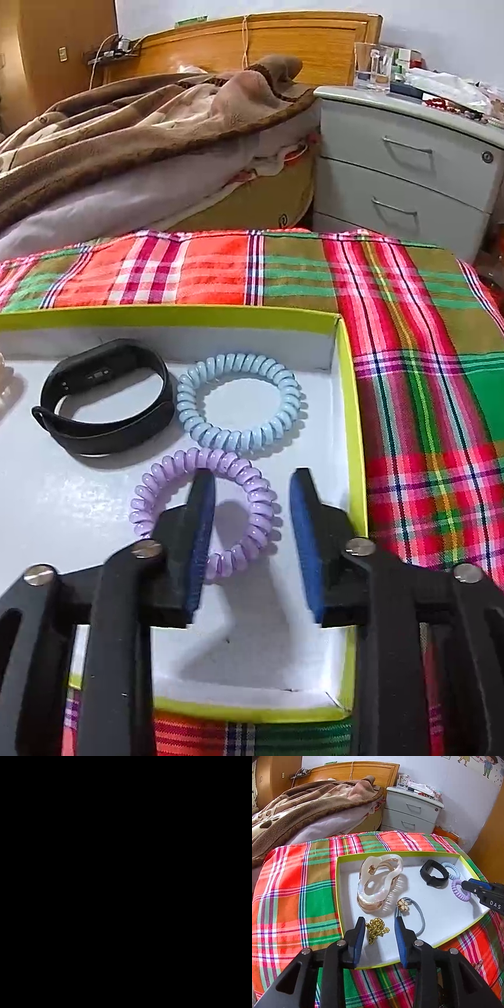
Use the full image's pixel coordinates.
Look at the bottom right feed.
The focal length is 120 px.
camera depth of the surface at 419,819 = 73cm.
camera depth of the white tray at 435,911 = 17cm.
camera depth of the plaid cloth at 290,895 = 15cm.
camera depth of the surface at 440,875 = 22cm.
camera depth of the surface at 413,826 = 78cm.
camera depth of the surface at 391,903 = 16cm.
